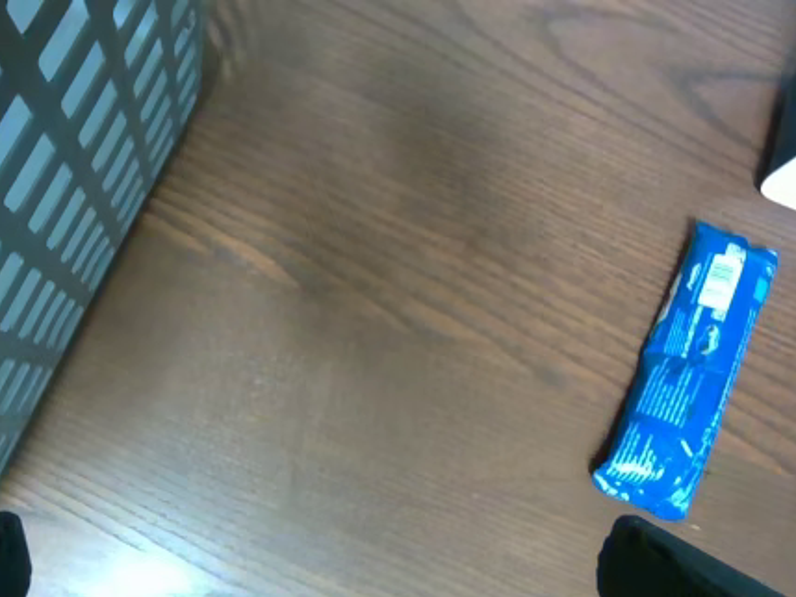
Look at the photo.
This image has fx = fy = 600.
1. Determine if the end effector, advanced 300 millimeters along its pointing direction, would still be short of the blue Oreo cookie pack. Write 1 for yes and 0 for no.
0
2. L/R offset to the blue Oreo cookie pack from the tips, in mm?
right 237
